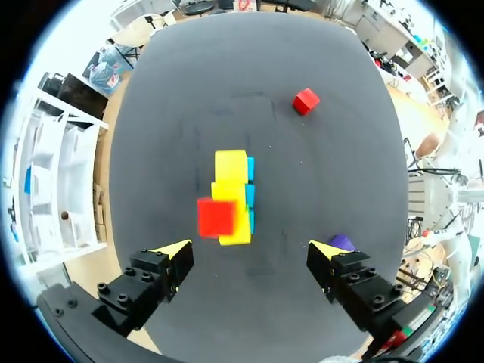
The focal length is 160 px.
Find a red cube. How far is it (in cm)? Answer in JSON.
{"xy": [217, 216], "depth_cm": 12.3}
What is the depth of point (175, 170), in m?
0.243
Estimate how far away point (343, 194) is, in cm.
23.8
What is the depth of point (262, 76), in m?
0.250
